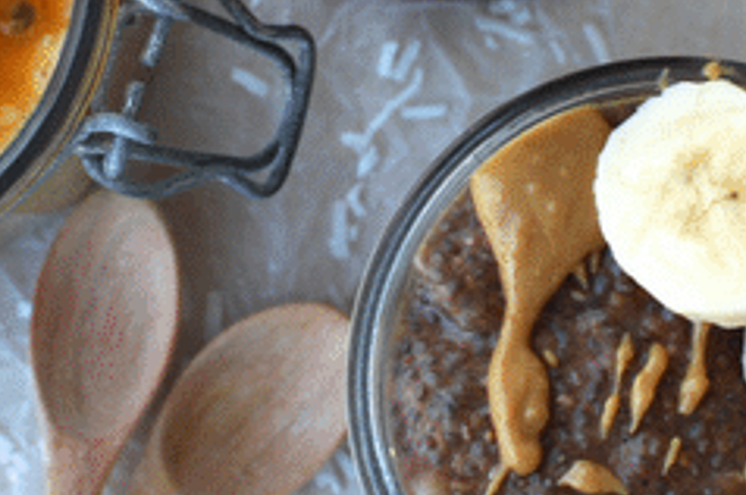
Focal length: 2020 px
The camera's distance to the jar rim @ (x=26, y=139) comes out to 27.8 cm.
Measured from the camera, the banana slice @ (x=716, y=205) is 26.9 cm away.
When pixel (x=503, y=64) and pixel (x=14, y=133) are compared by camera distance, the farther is pixel (x=503, y=64).
